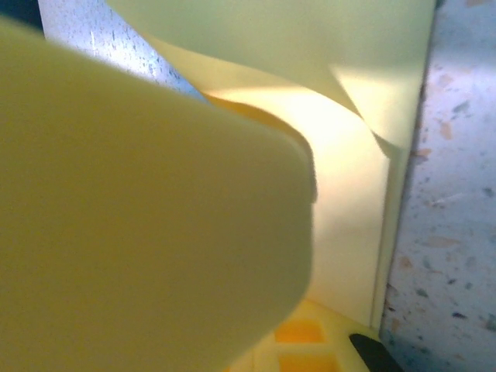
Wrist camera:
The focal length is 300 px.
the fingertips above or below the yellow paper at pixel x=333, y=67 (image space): below
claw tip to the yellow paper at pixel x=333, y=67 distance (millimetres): 69
